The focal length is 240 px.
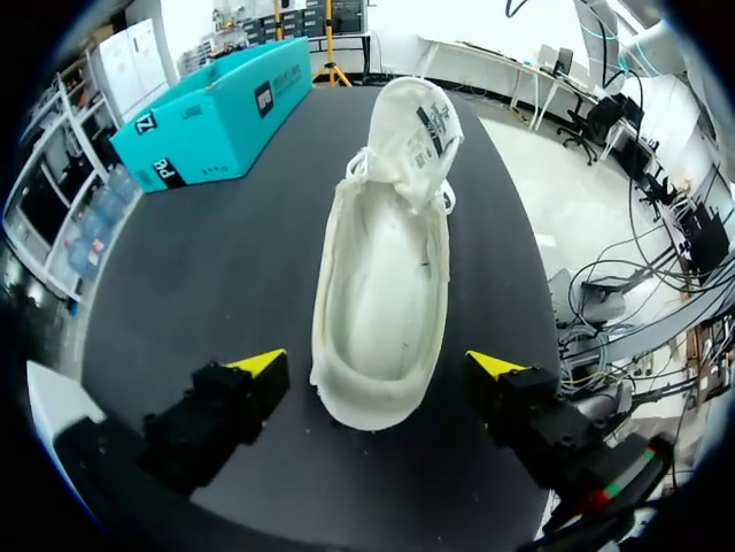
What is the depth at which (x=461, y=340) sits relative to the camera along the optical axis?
8.07 inches

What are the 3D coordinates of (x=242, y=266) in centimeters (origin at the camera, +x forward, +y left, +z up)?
(23.7, 14.1, 0.5)

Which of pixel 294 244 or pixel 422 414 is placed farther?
pixel 294 244

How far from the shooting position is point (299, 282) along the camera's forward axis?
23.0cm

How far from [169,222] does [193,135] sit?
0.456 feet

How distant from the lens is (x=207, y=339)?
0.645 feet

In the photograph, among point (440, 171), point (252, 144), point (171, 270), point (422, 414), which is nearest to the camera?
point (440, 171)

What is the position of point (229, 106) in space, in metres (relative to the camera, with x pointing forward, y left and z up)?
(0.218, 0.186, 0.213)

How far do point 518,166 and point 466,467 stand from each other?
2.05 meters

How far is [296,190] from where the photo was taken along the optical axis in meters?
0.29

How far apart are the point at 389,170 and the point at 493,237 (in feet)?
0.56

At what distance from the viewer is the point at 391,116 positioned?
130mm

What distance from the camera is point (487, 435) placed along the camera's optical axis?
6.39 inches

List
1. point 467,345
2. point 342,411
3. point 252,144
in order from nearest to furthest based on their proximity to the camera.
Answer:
point 342,411, point 467,345, point 252,144

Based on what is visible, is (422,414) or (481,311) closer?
(422,414)

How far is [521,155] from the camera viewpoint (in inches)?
64.67

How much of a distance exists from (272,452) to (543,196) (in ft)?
6.50

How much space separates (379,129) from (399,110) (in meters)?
0.02

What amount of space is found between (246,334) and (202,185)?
27.3cm

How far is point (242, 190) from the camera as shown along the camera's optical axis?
11.56 inches

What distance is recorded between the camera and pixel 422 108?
0.388ft

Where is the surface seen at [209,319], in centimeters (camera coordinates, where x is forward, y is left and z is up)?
(20.7, 17.0, -5.0)

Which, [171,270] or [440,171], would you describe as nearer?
[440,171]
